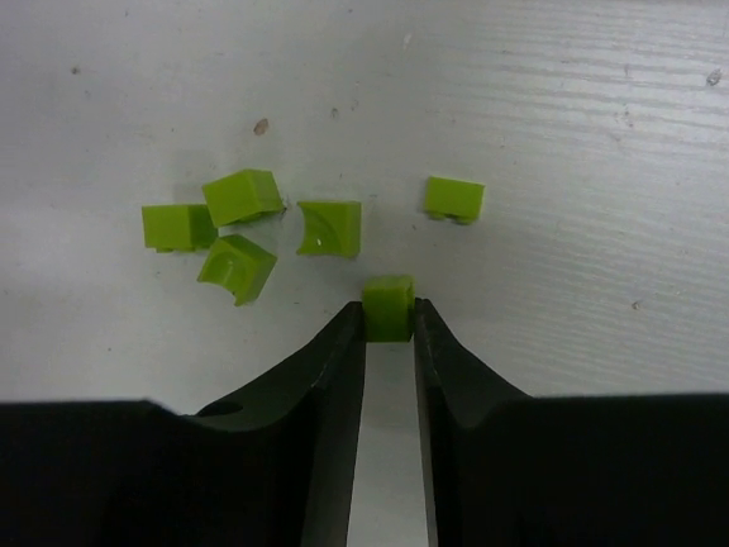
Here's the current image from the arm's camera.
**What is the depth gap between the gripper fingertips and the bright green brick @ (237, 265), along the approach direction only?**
0.012 meters.

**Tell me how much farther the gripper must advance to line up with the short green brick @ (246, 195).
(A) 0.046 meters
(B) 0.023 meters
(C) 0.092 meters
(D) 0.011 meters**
B

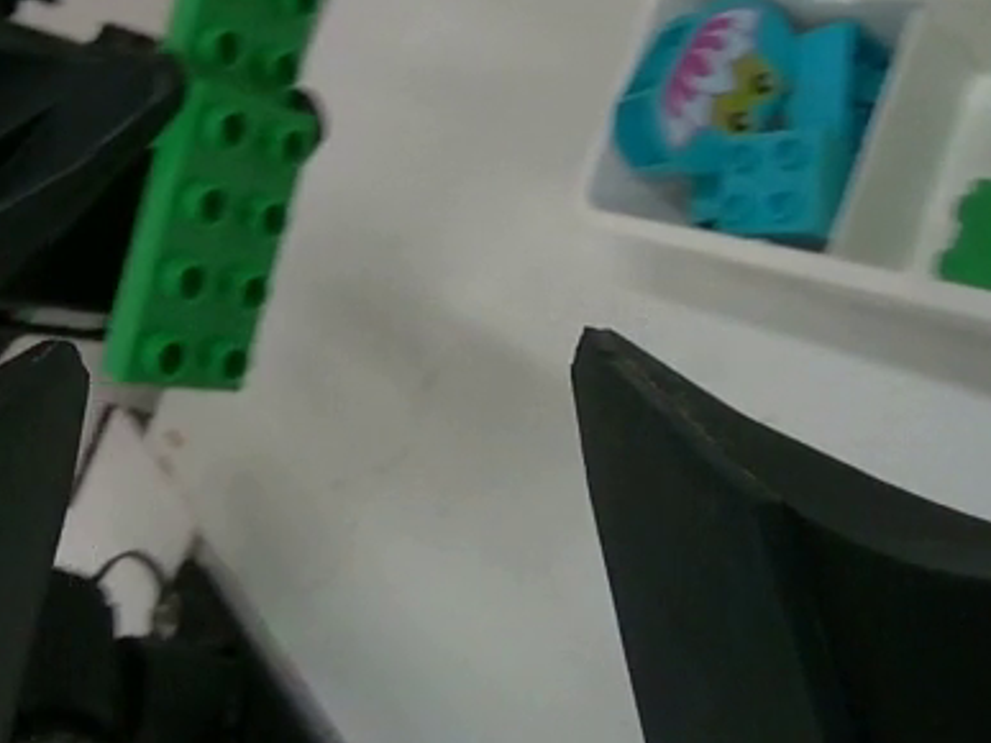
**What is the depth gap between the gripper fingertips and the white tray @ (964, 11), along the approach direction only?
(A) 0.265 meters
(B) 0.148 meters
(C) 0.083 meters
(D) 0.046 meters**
B

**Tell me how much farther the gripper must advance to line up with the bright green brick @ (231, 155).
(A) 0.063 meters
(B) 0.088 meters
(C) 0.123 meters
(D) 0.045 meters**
A

